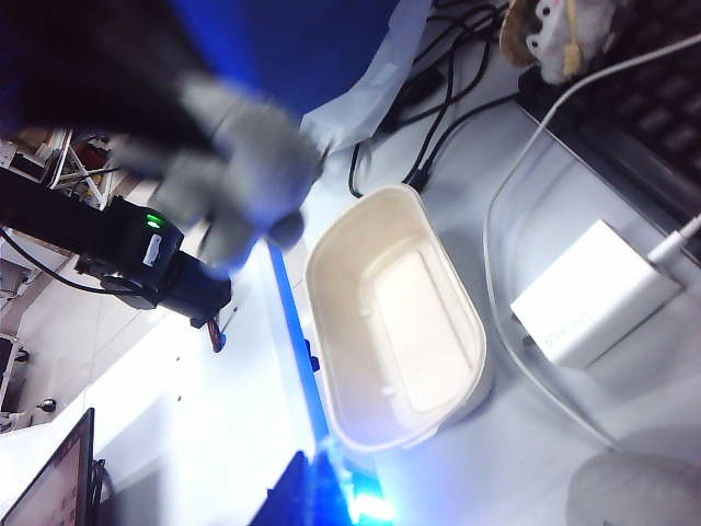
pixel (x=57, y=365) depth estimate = 281.7 cm
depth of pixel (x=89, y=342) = 263.5 cm
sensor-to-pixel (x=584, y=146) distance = 30.6 cm
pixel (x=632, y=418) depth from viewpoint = 24.6 cm
